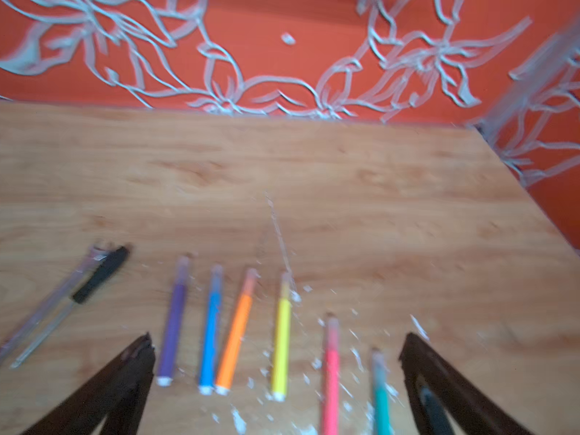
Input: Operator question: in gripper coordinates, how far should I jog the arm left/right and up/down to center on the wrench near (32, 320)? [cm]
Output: 26.6cm to the left, 13.7cm down.
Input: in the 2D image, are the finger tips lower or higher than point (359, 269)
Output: Lower.
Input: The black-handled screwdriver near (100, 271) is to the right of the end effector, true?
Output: No.
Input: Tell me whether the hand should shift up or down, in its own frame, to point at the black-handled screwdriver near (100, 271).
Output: Down.
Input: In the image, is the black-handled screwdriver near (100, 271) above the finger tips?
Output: Yes.
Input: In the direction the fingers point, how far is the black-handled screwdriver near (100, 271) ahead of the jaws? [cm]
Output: 17.7cm.
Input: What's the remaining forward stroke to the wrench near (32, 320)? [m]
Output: 0.133m.
